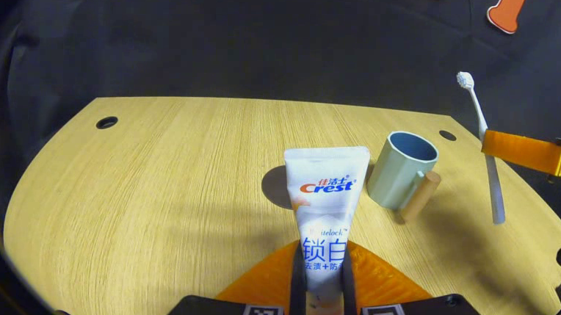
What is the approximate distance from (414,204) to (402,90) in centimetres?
41.1

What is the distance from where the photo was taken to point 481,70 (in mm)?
431

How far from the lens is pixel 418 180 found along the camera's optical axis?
23.4cm

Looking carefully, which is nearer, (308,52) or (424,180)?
(424,180)

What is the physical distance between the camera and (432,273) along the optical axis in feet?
0.64

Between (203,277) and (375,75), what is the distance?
55.0 cm

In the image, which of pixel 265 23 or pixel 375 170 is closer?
pixel 375 170

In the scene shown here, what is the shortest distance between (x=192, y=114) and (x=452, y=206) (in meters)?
0.51

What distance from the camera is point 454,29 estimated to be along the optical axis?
0.37 metres

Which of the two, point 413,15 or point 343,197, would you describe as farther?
point 413,15

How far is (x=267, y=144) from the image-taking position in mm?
389

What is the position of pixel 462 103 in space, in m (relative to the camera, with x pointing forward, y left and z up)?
(0.511, -0.518, 0.174)

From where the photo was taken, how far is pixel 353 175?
11.1 centimetres

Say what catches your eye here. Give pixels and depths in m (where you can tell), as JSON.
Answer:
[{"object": "white toothbrush", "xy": [484, 131]}, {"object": "dark round coaster", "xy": [275, 186], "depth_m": 0.310}, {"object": "wooden desktop", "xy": [160, 203], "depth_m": 0.266}, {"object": "pale green cup", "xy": [401, 169], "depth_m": 0.247}, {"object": "white toothpaste tube", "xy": [323, 203], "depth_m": 0.119}]

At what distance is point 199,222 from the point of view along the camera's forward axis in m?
0.25

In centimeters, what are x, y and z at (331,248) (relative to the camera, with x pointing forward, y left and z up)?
(12.0, -2.6, -5.8)

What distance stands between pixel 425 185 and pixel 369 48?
1.249 feet

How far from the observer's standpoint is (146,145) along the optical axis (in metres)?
0.36
